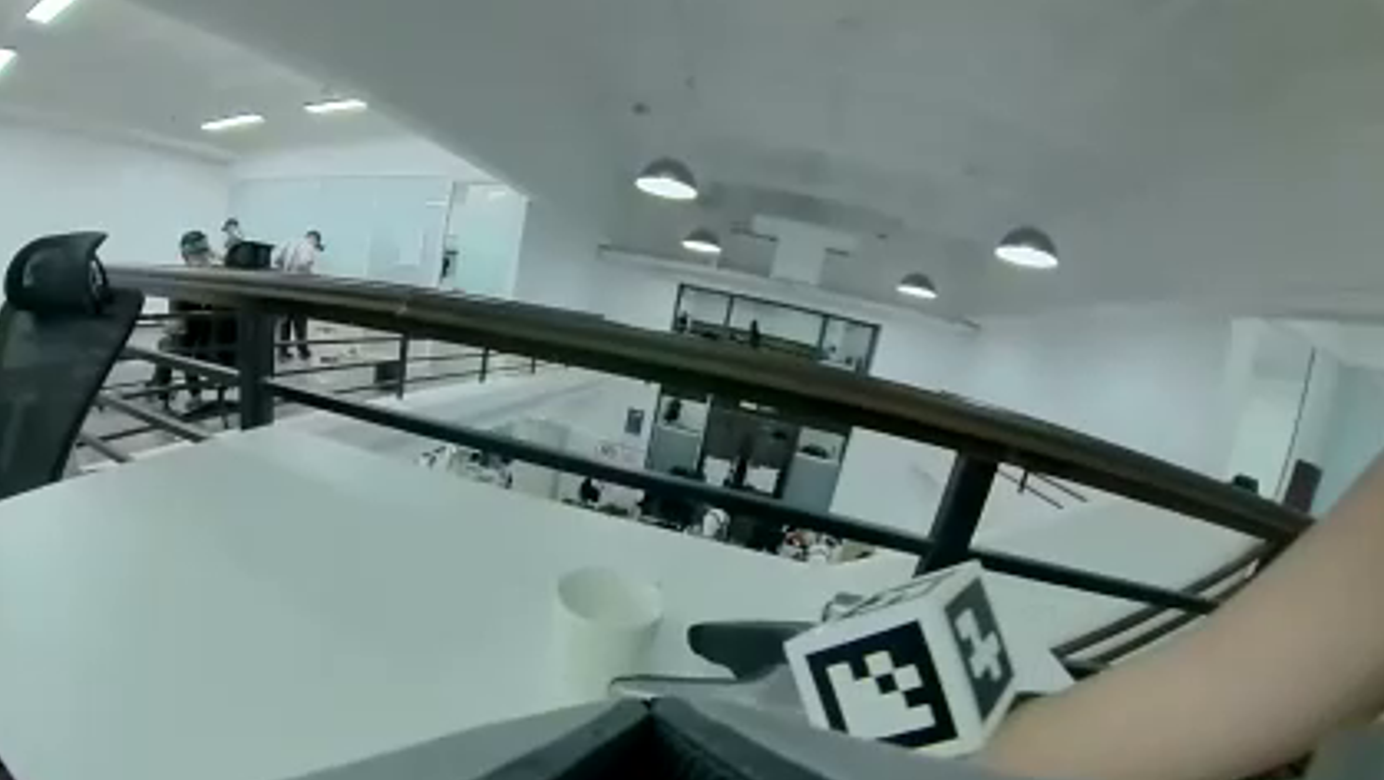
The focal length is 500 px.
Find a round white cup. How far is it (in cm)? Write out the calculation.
Pixel: (609, 609)
Opposite edges: (556, 632), (652, 632)
Span in pixels = 652 - 556 = 96 px
Physical span ≈ 6.8 cm
Distance from the camera = focal length * physical span / span in pixels = 500 * 6.8 / 96 = 35.4 cm
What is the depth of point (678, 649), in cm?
45.3
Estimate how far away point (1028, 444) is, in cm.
64.5
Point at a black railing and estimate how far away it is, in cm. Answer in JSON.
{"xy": [807, 394], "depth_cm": 70.2}
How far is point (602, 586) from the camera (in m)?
0.378
